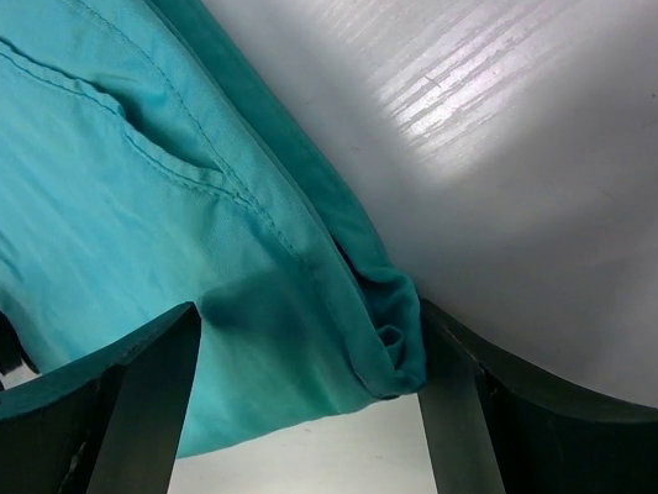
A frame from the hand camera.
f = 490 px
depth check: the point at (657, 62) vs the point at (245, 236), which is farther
The point at (245, 236) is further.
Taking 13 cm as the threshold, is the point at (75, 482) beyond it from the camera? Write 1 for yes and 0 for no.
0
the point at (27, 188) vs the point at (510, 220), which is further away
I'd go with the point at (27, 188).
